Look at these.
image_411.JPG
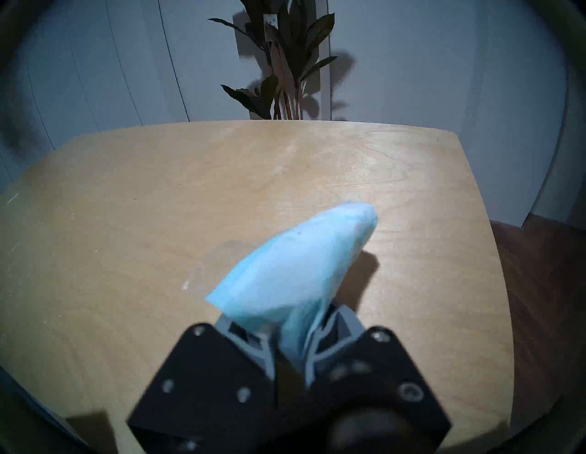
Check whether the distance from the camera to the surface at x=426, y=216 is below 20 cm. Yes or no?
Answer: yes
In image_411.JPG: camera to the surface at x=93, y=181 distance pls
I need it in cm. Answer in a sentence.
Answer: Measured from the camera, the surface at x=93, y=181 is 29.7 cm away.
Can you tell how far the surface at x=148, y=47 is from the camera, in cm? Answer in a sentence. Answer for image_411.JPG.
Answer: The surface at x=148, y=47 is at a depth of 135.3 cm.
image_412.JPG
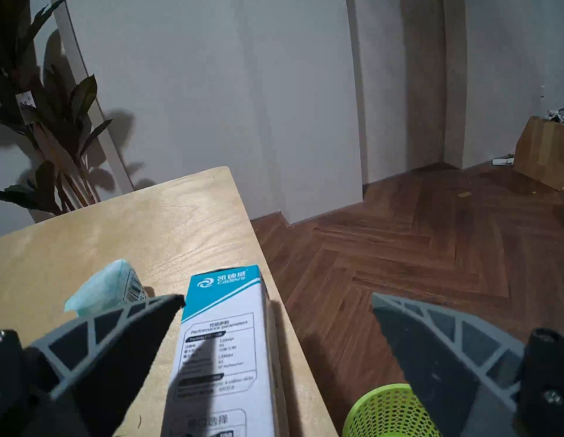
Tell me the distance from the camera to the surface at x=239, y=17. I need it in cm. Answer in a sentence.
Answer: The surface at x=239, y=17 lies at roughly 131.1 cm from the camera.
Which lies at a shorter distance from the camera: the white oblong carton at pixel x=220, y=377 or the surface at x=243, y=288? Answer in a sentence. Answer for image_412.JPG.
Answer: Comparing how far the white oblong carton at pixel x=220, y=377 and the surface at x=243, y=288 are from the camera, the nearer is the white oblong carton at pixel x=220, y=377.
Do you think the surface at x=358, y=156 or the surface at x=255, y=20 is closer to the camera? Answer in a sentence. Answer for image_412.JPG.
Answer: Comparing how far the surface at x=358, y=156 and the surface at x=255, y=20 are from the camera, the nearer is the surface at x=255, y=20.
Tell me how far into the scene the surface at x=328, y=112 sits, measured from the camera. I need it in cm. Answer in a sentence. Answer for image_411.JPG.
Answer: The distance from the camera to the surface at x=328, y=112 is 136.2 cm.
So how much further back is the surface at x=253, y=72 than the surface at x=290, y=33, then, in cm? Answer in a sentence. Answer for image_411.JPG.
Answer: With the surface at x=290, y=33 set to zero depth, the surface at x=253, y=72 sits at 28.9 cm.
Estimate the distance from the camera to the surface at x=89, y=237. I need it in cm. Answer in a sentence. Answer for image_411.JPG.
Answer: The camera depth at the surface at x=89, y=237 is 19.1 cm.
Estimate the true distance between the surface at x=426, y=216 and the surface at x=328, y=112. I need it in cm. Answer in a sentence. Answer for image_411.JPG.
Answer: The distance separating the surface at x=426, y=216 and the surface at x=328, y=112 is roughly 140.4 cm.
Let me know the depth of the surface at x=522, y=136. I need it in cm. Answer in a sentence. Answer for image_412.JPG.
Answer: The range from the camera to the surface at x=522, y=136 is 160.5 cm.
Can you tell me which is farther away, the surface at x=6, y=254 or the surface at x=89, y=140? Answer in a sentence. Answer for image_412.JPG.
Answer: When the surface at x=6, y=254 and the surface at x=89, y=140 are compared by camera distance, the farther is the surface at x=89, y=140.
